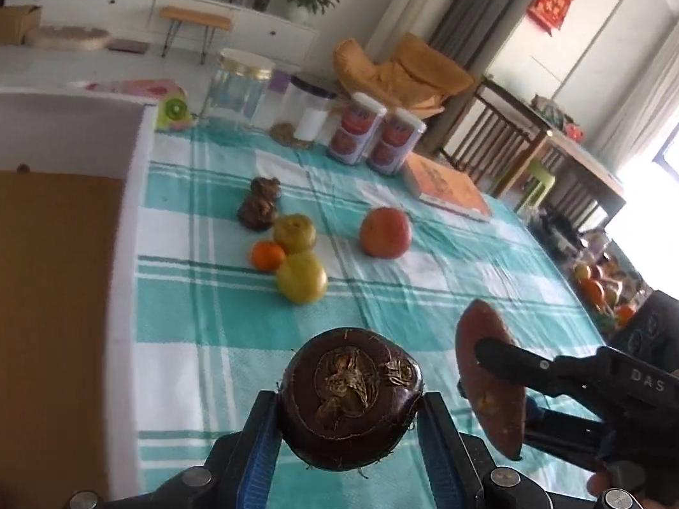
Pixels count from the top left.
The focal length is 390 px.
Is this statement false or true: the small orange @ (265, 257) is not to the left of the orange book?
False.
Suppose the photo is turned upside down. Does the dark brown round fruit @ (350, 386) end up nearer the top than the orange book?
Yes.
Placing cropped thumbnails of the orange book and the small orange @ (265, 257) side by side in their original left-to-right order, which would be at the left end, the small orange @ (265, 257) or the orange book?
The small orange.
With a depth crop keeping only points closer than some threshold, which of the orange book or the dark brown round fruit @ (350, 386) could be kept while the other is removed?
The dark brown round fruit.
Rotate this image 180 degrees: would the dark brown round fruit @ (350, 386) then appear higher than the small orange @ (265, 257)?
Yes.
